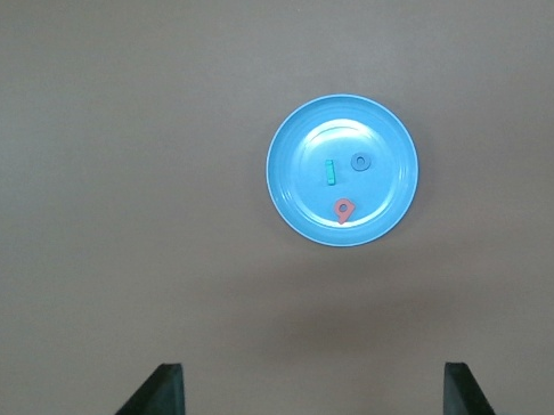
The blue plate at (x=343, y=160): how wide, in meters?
0.196 meters

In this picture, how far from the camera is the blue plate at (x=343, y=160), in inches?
23.2 inches

